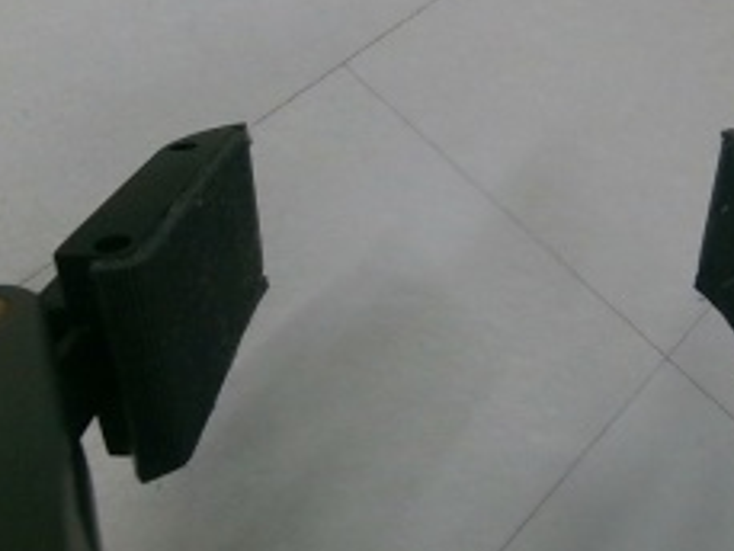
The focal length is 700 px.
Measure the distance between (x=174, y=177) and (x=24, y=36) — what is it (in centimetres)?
9.0

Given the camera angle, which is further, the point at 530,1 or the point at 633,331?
the point at 530,1

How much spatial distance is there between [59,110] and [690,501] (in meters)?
0.145

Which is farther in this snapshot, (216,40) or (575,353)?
(216,40)

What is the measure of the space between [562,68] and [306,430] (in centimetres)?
9.9

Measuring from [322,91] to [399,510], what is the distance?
8.8cm

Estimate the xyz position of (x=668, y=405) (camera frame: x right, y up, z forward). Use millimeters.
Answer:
(56, -24, 126)

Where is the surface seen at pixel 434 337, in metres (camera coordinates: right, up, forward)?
(0.013, -0.012, 0.131)

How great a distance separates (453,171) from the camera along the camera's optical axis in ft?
0.478

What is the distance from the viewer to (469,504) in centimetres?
12.0

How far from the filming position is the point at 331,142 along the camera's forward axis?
14.8cm

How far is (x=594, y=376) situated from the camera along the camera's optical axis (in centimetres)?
12.8

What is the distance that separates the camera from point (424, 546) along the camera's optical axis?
11.7cm

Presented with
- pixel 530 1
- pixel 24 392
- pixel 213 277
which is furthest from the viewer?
pixel 530 1

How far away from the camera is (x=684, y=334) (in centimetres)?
13.2

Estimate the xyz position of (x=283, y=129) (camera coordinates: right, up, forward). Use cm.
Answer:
(-1.7, 3.1, 14.9)

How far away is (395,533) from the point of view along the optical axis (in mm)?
118

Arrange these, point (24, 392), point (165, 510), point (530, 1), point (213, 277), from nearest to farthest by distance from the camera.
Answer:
point (24, 392), point (213, 277), point (165, 510), point (530, 1)

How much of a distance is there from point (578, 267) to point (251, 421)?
6.9 centimetres

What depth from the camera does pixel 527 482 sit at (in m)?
0.121

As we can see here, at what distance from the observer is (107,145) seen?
14.7cm

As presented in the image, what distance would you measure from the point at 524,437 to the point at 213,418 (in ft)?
0.180

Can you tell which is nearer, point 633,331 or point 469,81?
point 633,331
